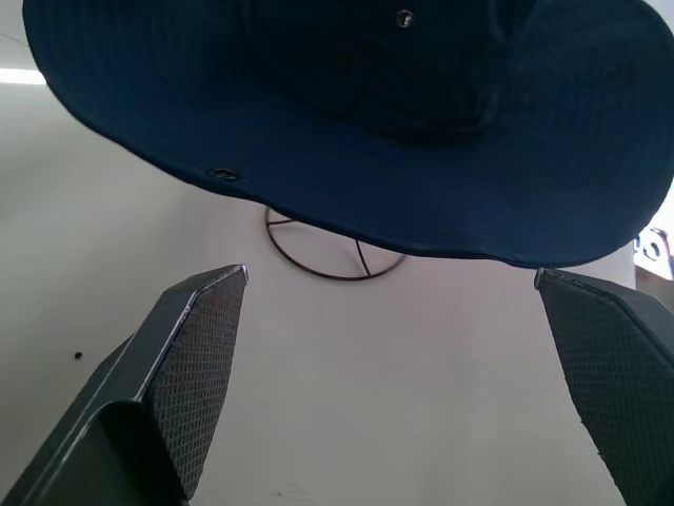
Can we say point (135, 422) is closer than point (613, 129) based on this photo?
Yes

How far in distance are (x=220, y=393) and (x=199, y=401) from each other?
12 millimetres

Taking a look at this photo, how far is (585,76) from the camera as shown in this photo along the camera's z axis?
0.605ft

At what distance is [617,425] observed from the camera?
2.82 inches

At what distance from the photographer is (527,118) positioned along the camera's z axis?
0.184 metres

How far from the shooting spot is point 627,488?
0.226 ft

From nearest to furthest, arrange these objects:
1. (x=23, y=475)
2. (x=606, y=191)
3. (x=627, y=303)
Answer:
(x=23, y=475)
(x=627, y=303)
(x=606, y=191)

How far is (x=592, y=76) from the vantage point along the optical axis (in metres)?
0.184

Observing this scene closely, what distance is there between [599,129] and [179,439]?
195 mm

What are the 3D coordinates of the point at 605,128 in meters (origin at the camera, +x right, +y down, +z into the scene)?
(0.116, -0.053, 0.175)

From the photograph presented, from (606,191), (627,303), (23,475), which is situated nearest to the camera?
(23,475)

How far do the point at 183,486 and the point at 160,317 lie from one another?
0.089 feet

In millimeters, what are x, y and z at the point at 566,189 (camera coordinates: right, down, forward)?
(93, -25, 163)

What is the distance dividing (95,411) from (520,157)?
0.574 feet

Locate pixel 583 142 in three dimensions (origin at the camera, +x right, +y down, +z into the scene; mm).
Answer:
(107, -46, 174)

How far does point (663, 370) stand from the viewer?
0.062 m

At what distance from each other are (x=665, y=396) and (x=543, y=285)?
0.042 m

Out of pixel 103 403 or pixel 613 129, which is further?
pixel 613 129

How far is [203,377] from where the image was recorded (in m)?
0.075

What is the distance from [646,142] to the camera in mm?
167

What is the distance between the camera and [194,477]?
0.069 metres
